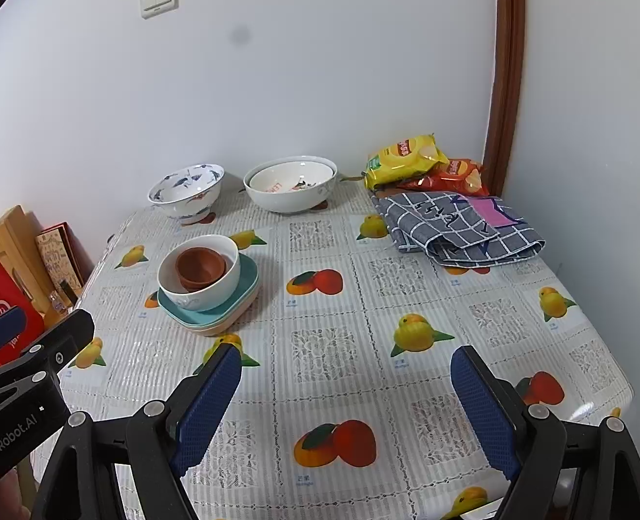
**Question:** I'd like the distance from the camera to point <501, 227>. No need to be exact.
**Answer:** 47 centimetres

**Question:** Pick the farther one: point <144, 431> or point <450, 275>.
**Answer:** Point <450, 275>

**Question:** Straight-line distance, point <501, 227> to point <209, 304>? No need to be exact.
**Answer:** 49 centimetres

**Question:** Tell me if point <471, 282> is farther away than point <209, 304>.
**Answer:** Yes

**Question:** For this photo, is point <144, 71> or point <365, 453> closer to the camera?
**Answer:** Point <365, 453>

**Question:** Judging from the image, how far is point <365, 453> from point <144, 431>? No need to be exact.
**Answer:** 26 centimetres

